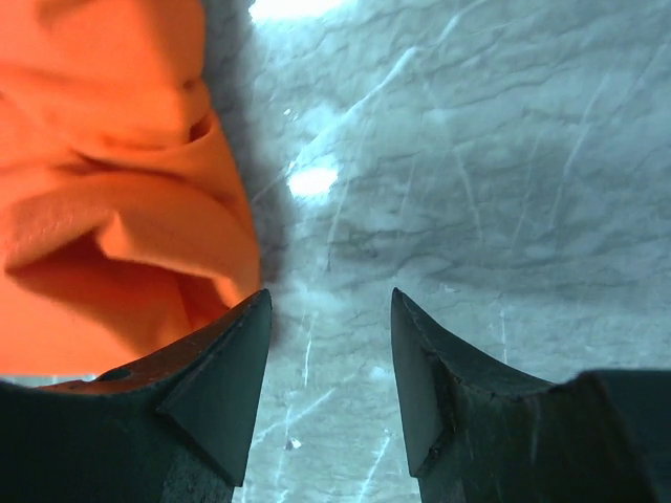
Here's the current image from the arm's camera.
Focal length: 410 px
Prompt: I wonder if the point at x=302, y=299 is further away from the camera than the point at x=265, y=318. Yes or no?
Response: yes

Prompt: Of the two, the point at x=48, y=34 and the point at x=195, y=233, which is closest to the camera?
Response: the point at x=48, y=34

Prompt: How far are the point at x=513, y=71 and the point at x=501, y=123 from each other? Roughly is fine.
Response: 15 mm

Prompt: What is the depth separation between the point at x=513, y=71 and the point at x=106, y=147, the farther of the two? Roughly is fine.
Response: 20 mm

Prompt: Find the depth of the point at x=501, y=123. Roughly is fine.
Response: 130 mm

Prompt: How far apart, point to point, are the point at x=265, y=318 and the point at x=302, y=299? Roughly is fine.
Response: 45 mm

